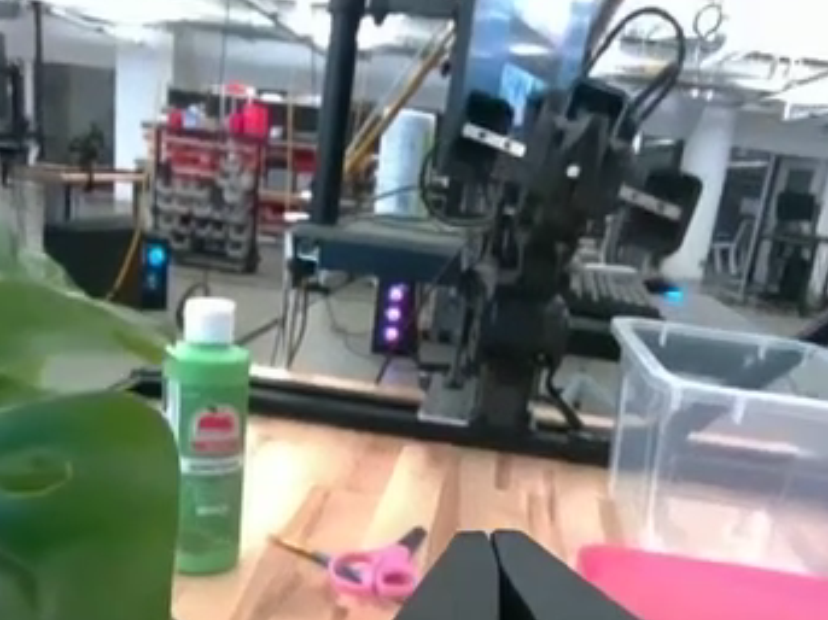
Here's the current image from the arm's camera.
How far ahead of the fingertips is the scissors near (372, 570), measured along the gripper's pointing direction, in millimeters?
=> 336 millimeters
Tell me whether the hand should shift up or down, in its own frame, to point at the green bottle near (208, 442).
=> Down
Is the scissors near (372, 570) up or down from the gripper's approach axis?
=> Down
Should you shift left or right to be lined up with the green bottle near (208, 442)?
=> Left
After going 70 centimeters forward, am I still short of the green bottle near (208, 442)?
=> Nope
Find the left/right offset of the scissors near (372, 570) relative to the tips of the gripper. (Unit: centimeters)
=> Left by 4.1 centimeters
